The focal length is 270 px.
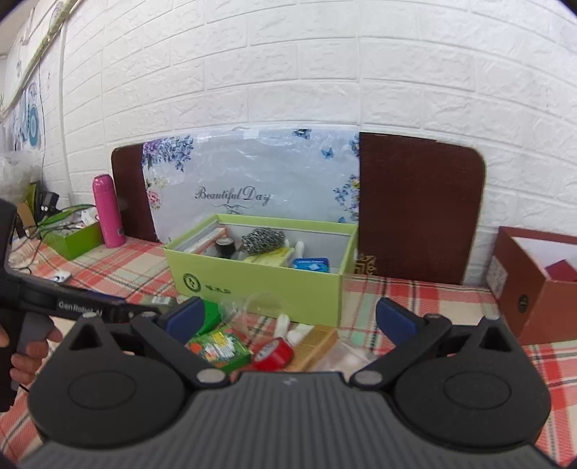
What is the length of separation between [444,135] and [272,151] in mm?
291

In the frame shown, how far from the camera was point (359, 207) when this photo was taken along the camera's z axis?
1.404 feet

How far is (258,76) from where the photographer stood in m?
0.42

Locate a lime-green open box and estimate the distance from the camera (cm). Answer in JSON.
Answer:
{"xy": [260, 285], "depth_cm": 34.7}

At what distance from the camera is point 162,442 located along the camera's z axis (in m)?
0.03

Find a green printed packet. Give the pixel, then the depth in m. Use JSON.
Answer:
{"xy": [220, 348], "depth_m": 0.296}

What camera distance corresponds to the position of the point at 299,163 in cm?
43.4

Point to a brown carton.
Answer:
(537, 285)

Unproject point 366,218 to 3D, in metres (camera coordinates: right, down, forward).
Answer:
(0.128, -0.025, 0.431)

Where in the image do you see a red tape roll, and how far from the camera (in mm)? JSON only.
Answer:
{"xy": [273, 355], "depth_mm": 265}

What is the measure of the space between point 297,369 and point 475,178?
0.37m

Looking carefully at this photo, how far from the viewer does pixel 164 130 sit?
20.79 inches

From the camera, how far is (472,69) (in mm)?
291

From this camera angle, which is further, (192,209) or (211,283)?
(192,209)

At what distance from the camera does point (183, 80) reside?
1.530 ft

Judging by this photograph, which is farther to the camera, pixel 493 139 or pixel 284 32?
pixel 284 32

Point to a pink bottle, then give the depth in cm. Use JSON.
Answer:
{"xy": [107, 213], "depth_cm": 58.8}

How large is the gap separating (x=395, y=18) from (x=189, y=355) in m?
0.49

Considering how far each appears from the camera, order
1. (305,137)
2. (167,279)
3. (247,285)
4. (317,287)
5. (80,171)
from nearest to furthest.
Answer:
(317,287), (247,285), (305,137), (167,279), (80,171)

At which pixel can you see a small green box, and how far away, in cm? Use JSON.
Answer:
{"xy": [72, 240], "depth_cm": 53.2}

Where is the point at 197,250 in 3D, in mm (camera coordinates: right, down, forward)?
(-157, 29, 438)

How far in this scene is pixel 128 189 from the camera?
0.61 m

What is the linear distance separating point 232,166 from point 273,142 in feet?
0.30
